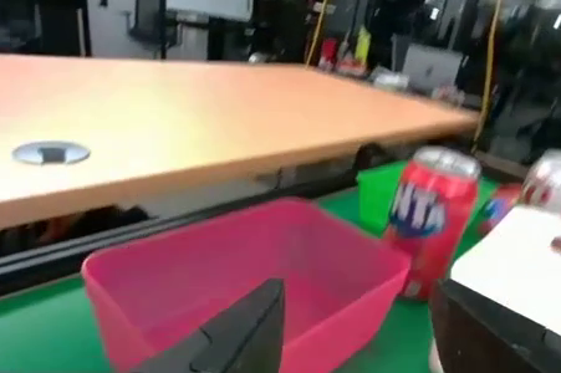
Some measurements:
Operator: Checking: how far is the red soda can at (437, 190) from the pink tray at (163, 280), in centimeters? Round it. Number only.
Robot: 21
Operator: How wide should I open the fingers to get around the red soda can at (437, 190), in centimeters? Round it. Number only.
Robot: 6
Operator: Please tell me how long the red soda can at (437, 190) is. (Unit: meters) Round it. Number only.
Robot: 0.13
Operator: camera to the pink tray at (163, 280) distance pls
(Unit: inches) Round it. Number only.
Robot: 11
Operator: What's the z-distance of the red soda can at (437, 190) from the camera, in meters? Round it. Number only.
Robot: 0.31
